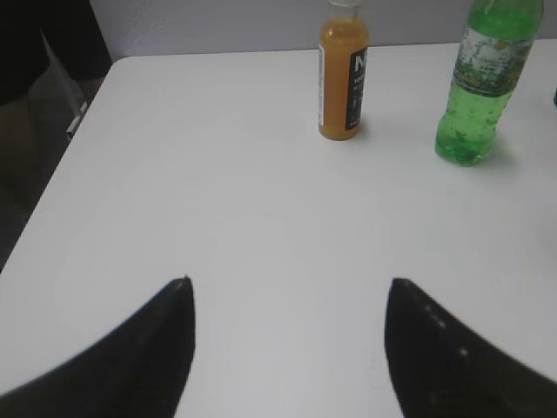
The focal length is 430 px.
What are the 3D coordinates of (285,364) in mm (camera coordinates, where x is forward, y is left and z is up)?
(322, -4, -126)

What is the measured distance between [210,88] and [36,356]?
375mm

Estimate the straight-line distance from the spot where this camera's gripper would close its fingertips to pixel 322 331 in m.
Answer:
0.234

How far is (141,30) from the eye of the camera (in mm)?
610

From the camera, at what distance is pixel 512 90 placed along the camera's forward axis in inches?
15.45

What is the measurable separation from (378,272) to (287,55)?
15.09 inches

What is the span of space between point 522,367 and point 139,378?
0.069m

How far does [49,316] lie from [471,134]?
16.42 inches

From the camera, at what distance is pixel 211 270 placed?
1.243 feet

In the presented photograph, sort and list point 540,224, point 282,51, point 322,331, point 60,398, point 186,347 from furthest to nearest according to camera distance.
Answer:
point 282,51 > point 540,224 > point 322,331 > point 186,347 > point 60,398

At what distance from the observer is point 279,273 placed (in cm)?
37.7

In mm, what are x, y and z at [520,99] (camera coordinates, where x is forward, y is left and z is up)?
(552, -307, 125)

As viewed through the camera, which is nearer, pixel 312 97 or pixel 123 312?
pixel 123 312

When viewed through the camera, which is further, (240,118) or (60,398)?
(240,118)

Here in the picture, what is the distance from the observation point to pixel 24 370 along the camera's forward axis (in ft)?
1.046

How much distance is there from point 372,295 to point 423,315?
275mm

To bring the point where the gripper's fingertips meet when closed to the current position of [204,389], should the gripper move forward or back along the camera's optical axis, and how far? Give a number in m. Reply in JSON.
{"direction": "forward", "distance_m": 0.190}

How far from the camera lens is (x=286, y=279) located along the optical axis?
0.372 m

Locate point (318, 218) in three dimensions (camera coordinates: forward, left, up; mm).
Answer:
(419, -36, -21)

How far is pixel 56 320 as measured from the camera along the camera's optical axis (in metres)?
0.346

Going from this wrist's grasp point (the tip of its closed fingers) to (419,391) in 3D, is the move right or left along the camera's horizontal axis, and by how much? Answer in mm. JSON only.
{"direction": "right", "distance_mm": 29}

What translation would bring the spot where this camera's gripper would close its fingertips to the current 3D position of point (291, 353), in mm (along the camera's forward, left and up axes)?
(208, -5, -87)

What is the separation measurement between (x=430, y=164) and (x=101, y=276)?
1.153 feet

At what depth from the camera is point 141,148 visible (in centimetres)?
49.1

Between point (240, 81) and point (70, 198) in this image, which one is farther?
point (240, 81)

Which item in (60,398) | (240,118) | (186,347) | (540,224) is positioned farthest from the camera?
(240,118)

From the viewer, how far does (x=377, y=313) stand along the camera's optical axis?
1.149 feet
